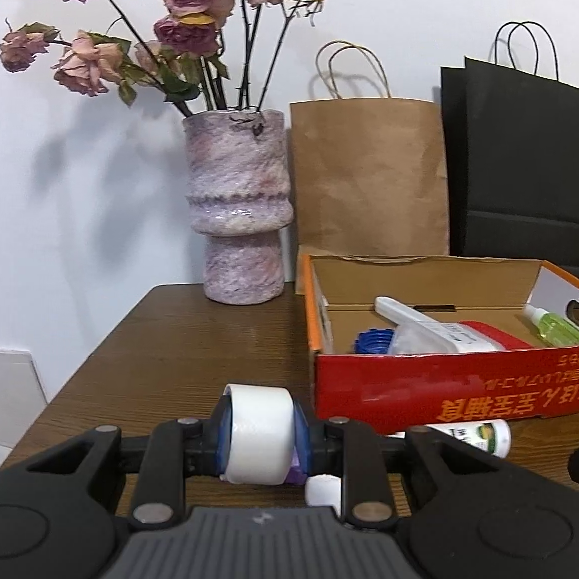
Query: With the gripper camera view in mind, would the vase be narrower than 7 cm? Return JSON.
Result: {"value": false}
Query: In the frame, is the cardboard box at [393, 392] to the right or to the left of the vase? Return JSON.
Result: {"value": "right"}
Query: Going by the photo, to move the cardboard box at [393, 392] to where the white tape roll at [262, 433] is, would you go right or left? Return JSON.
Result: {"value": "left"}
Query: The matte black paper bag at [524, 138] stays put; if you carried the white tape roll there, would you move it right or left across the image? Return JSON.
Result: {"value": "right"}
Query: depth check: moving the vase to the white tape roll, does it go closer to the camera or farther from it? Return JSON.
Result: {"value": "closer"}
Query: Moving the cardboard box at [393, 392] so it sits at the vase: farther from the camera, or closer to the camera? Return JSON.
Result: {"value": "farther"}
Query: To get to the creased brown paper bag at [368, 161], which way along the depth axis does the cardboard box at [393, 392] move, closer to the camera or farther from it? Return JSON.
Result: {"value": "farther"}
